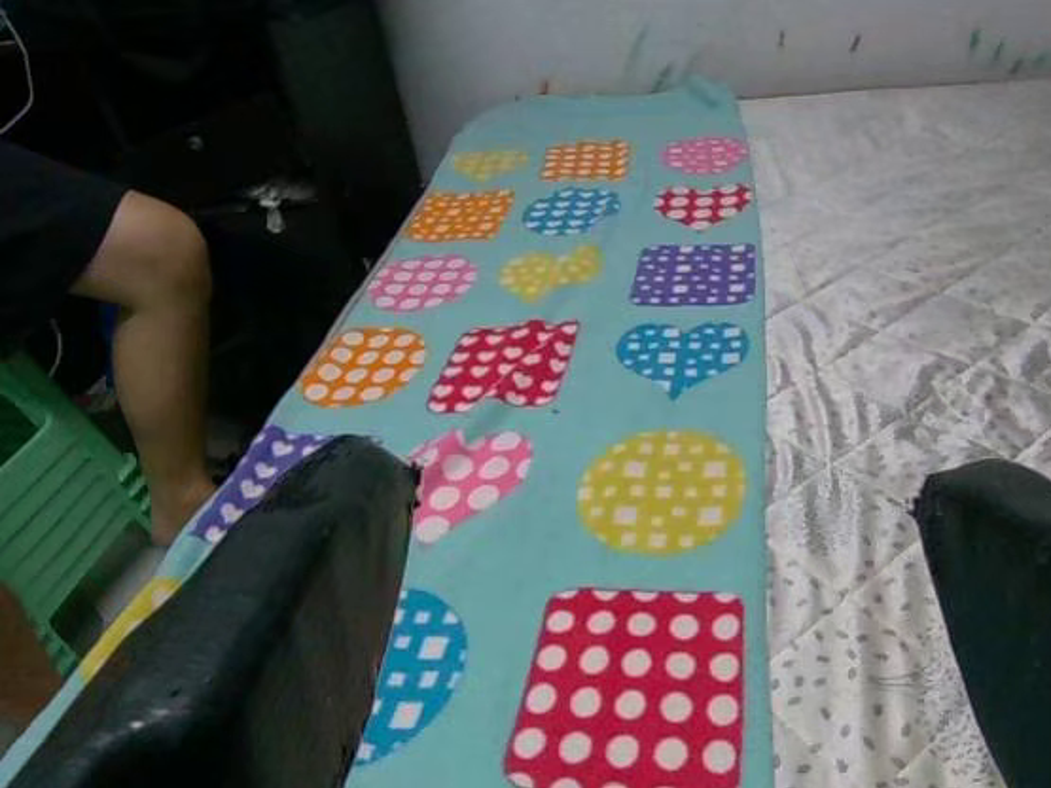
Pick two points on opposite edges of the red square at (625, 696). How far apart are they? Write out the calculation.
Actual size: about 13.1 cm
Edges: (526, 692), (744, 701)
Size in the image = sqrt((744 - 526)^2 + (701 - 692)^2) = 218 px
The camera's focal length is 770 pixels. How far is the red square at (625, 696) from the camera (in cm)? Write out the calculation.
Distance = focal length * actual size / size in the image = 770 * 13.1 / 218 = 46.3 cm
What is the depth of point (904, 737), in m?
0.426
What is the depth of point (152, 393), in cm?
97.4
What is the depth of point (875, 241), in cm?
85.9
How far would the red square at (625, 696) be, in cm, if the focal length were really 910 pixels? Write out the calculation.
Distance = focal length * actual size / size in the image = 910 * 13.1 / 218 = 54.7 cm
